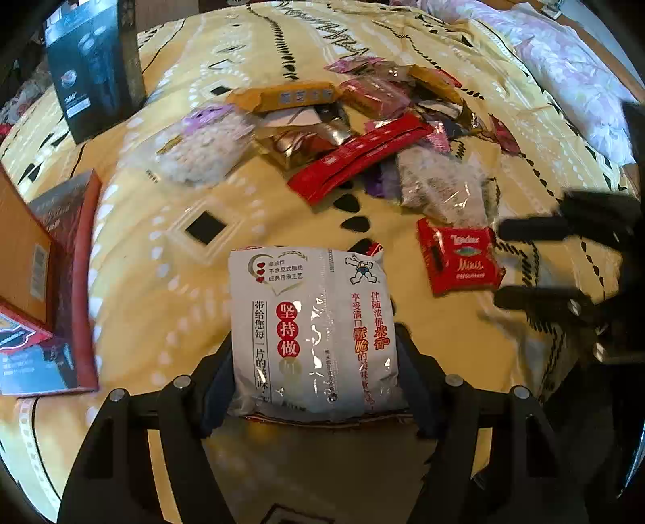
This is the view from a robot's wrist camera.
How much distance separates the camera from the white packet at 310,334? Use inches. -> 3.3
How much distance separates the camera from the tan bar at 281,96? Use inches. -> 6.6
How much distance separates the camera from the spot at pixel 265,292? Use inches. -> 3.5
